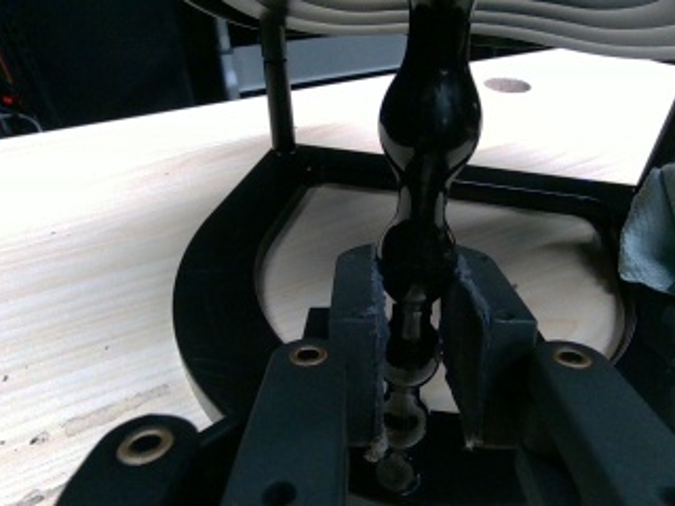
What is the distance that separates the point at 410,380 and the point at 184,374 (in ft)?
0.459

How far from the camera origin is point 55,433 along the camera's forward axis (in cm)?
18.5

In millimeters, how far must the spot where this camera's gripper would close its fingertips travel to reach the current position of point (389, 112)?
46

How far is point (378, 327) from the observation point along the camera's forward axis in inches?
3.10

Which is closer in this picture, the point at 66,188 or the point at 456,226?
the point at 456,226

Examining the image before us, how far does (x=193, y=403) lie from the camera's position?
19.2 cm

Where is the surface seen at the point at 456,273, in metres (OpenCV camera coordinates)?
(0.024, 0.004, 0.090)

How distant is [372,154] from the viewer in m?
0.339

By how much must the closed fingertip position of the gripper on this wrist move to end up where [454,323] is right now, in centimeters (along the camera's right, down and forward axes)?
(0.5, 0.6, -2.4)

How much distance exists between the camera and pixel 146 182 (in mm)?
335

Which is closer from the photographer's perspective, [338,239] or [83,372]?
[83,372]

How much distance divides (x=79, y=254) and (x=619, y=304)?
298mm

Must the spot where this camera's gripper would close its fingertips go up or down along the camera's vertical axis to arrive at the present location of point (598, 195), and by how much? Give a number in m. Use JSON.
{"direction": "up", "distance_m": 0.045}

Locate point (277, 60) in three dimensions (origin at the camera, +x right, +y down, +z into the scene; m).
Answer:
(-0.036, -0.119, 0.286)

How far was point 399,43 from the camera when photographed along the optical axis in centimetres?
194.5

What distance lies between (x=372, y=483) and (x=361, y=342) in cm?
7.3

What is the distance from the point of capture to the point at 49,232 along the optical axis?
29.1 cm

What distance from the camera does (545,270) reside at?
248 mm

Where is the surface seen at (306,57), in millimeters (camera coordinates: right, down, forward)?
(-112, -744, 1755)

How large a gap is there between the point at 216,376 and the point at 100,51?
4.744 feet

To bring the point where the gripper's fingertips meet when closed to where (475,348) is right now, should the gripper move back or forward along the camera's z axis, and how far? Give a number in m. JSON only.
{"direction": "back", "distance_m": 0.035}

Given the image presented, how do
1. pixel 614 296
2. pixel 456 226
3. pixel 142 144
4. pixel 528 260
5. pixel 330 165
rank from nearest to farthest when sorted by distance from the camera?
1. pixel 614 296
2. pixel 528 260
3. pixel 456 226
4. pixel 330 165
5. pixel 142 144

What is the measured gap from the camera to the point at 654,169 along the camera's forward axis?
219mm

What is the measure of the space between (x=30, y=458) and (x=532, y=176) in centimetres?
30.8

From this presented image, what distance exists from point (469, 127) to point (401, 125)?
0.038 ft

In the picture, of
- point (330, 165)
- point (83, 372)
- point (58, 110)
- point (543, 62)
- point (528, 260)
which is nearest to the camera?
point (83, 372)

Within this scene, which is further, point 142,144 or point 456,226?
point 142,144
